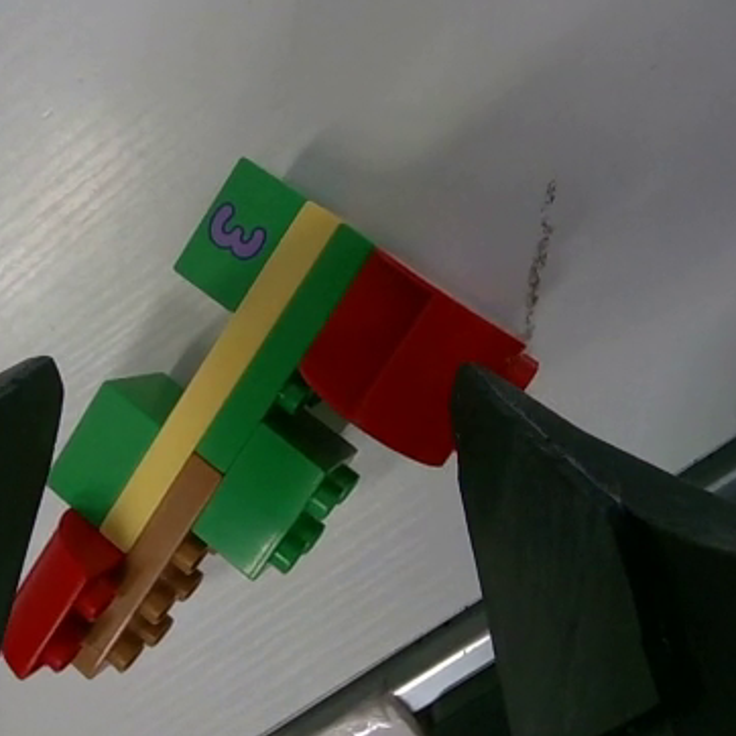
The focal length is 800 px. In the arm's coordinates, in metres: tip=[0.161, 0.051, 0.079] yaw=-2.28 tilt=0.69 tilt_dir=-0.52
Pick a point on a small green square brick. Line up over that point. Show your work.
Small green square brick: at (253, 212)
Spot straight below the gripper: (281, 339)
Gap right in the picture ≈ -0.008 m
Gap up in the picture ≈ 0.028 m
Picture right, in the arm's axes = (cos(yaw), sin(yaw)) = (cos(-2.28), sin(-2.28)) = (-0.651, -0.759)
Picture up, in the arm's axes = (-sin(yaw), cos(yaw)) = (0.759, -0.651)
Move = gap right · picture right + gap up · picture up = -0.008 · (-0.651, -0.759) + 0.028 · (0.759, -0.651) = (0.026, -0.012) m
Goal = tip + move = (0.161, 0.051) + (0.026, -0.012) = (0.187, 0.039) m
Length of the move = √(0.026² + (-0.012)²) = 0.029 m
Lined up already (within 0.02 m)? 0.029 ≥ 0.02, so no
